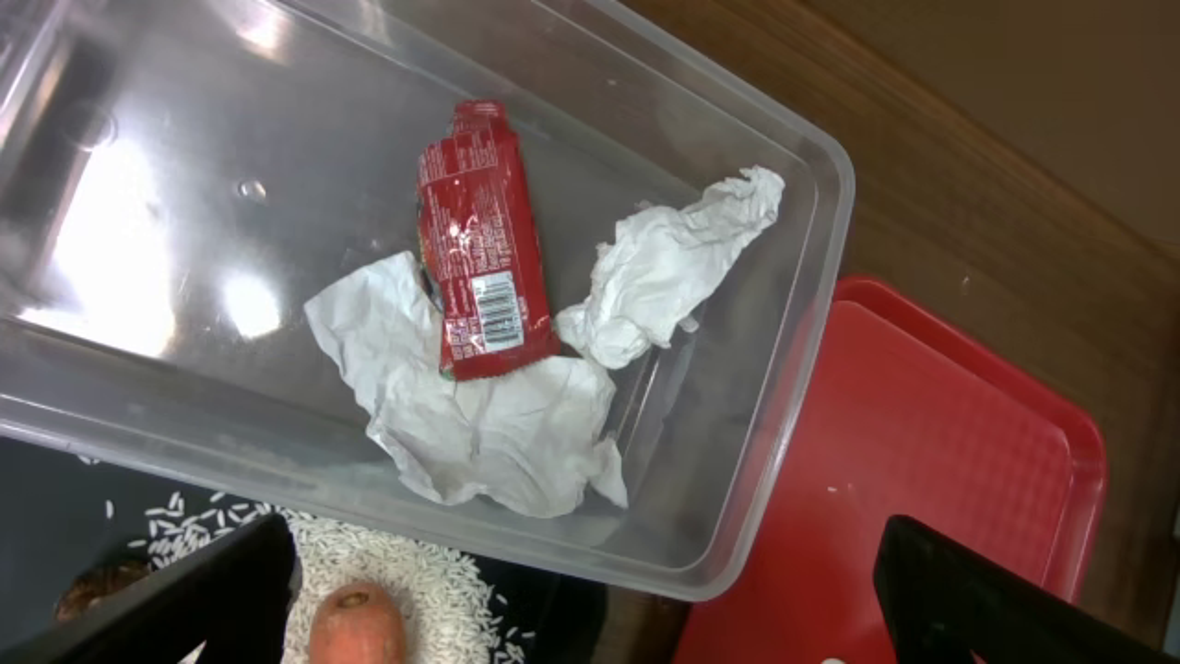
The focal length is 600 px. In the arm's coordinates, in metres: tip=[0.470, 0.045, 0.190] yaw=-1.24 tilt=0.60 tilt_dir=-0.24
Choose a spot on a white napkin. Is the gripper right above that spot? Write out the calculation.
White napkin: pixel (493, 436)
Where the gripper would land: (453, 428)
Gap right in the image ≈ 0.019 m
Gap up in the image ≈ -0.004 m
Image right, in the arm's axes = (cos(yaw), sin(yaw)) = (cos(-1.24), sin(-1.24)) = (0.325, -0.946)
Image up, in the arm's axes = (-sin(yaw), cos(yaw)) = (0.946, 0.325)
Move = gap right · image right + gap up · image up = 0.019 · (0.325, -0.946) + (-0.004) · (0.946, 0.325) = (0.002, -0.019) m
Goal = tip + move = (0.470, 0.045) + (0.002, -0.019) = (0.472, 0.026) m
Distance to move = √(0.002² + (-0.019)²) = 0.019 m
Lined up (within 0.02 m)? 0.019 < 0.02, so yes
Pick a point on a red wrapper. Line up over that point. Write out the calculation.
Red wrapper: pixel (476, 231)
Where the gripper would land: (453, 428)
Gap right in the image ≈ 0.008 m
Gap up in the image ≈ 0.082 m
Image right, in the arm's axes = (cos(yaw), sin(yaw)) = (cos(-1.24), sin(-1.24)) = (0.325, -0.946)
Image up, in the arm's axes = (-sin(yaw), cos(yaw)) = (0.946, 0.325)
Move = gap right · image right + gap up · image up = 0.008 · (0.325, -0.946) + 0.082 · (0.946, 0.325) = (0.080, 0.019) m
Goal = tip + move = (0.470, 0.045) + (0.080, 0.019) = (0.550, 0.064) m
Distance to move = √(0.080² + 0.019²) = 0.082 m
Lined up to begin with (within 0.02 m)? 0.082 ≥ 0.02, so no
